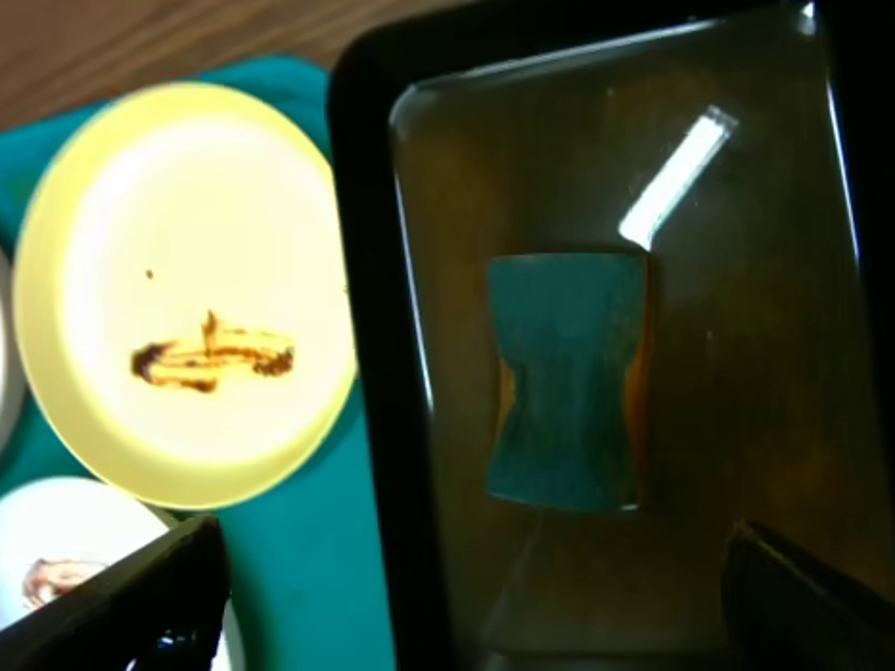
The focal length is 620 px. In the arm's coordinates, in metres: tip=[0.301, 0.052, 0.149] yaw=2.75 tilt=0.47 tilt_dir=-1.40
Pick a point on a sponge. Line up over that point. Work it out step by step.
Sponge: pixel (568, 380)
Going straight down, the gripper lands at: (568, 412)
Error right in the image ≈ -0.001 m
Error up in the image ≈ 0.012 m
Image right, in the arm's axes = (cos(yaw), sin(yaw)) = (cos(2.75), sin(2.75)) = (-0.924, 0.382)
Image up, in the arm's axes = (-sin(yaw), cos(yaw)) = (-0.382, -0.924)
Move = error right * image right + error up * image up = -0.001 * (-0.924, 0.382) + 0.012 * (-0.382, -0.924) = (-0.004, -0.011) m
Goal = tip + move = (0.301, 0.052) + (-0.004, -0.011) = (0.297, 0.041) m
Length of the move = sqrt((-0.004)^2 + (-0.011)^2) = 0.012 m
Lined up to begin with (within 0.02 m)? 0.012 < 0.02, so yes
